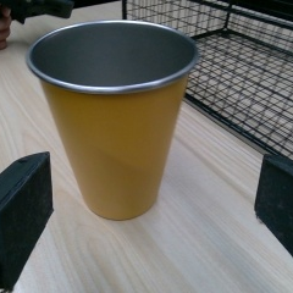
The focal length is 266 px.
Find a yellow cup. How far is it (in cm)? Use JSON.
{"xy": [116, 115], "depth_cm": 11.5}
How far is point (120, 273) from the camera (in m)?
0.162
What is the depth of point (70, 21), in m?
0.502
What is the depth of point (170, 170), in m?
0.224
